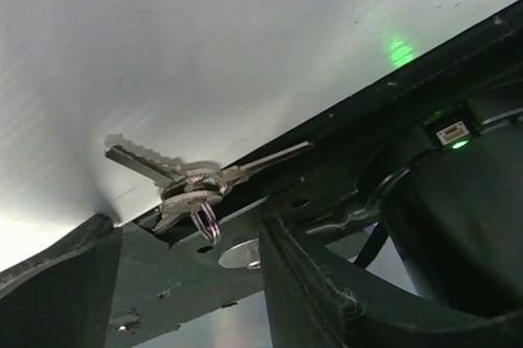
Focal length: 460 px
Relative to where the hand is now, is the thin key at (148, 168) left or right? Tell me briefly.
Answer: Left for the thin key at (148, 168).
